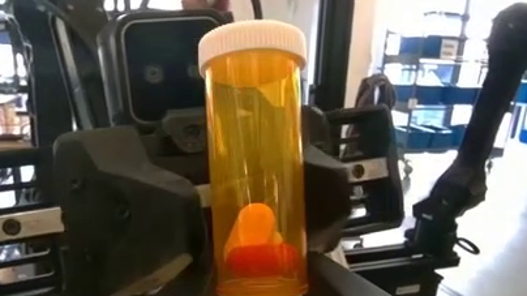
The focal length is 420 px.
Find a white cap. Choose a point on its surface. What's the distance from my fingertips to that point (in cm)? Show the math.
Where the fingertips would meet: pixel (257, 273), depth ≈ 11.0 cm
White cap: pixel (249, 34), depth ≈ 9.8 cm
Ahead = object depth - fingertip depth = 9.8 - 11.0 = -1.2 cm
Right of the fingertips ≈ -0.3 cm
Down from the fingertips ≈ -5.7 cm
Total distance = sqrt(ahead^2 + right^2 + down^2) = sqrt((-1.2)^2 + (-0.3)^2 + (-5.7)^2) = 5.8 cm
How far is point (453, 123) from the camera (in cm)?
402.8
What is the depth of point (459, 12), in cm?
400.7
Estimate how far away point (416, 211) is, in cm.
70.9
